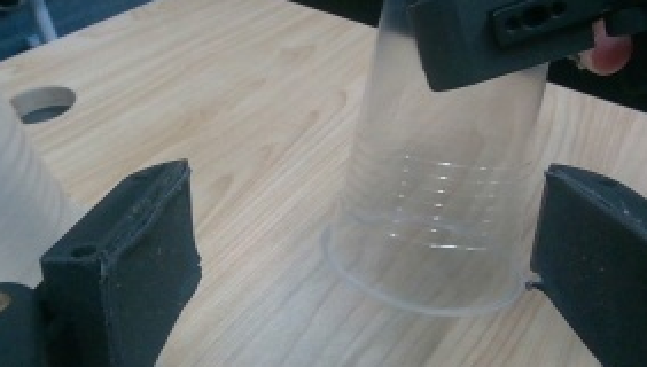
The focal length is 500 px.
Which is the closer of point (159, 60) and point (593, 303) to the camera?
point (593, 303)

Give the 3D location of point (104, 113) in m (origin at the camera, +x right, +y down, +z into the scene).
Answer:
(-0.153, -0.049, 0.345)

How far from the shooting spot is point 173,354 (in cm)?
21.0

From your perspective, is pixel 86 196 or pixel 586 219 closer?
pixel 586 219

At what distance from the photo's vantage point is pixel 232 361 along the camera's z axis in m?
0.21

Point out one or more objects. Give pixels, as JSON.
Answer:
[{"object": "single clear cup", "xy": [441, 202]}]

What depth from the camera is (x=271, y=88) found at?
37.1cm

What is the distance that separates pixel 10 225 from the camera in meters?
0.10

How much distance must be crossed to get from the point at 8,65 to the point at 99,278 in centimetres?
41.9

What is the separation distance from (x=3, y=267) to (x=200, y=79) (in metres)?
0.29

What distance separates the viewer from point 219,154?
0.31 meters

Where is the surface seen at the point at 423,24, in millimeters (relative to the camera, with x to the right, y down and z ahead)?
(25, -40, 125)

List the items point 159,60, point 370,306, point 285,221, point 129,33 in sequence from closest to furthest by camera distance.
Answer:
point 370,306
point 285,221
point 159,60
point 129,33

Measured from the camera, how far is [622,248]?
8.0 cm

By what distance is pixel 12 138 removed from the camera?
0.10m

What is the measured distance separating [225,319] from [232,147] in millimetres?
127

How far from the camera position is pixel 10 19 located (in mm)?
1832

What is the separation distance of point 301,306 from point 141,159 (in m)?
0.15
